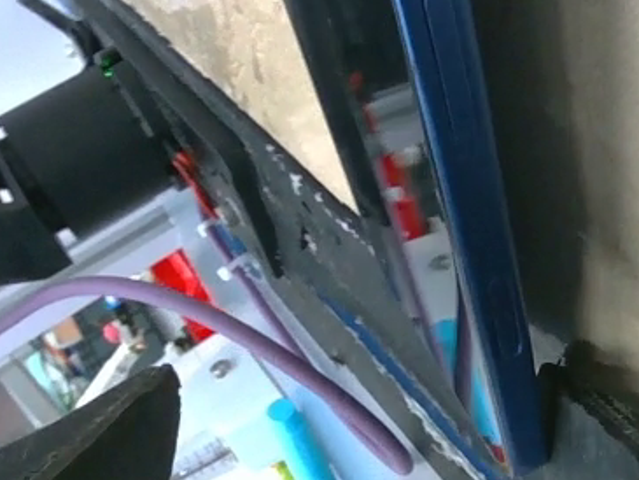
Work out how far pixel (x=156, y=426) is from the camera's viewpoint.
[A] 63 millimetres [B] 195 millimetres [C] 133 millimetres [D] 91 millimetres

C

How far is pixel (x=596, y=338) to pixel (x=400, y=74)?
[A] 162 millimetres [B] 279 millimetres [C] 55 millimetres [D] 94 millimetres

C

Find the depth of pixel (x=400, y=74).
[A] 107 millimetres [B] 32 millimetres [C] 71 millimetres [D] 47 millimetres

A

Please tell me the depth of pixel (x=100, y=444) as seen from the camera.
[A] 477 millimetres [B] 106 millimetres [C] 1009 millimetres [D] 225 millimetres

B

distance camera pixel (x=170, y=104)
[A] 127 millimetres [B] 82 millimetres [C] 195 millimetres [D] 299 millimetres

D

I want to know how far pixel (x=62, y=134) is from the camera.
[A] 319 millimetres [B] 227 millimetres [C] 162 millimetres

A

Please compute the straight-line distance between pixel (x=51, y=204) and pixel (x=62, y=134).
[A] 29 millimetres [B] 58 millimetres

A

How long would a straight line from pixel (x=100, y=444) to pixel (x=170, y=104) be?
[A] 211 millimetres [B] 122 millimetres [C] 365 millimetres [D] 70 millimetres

A

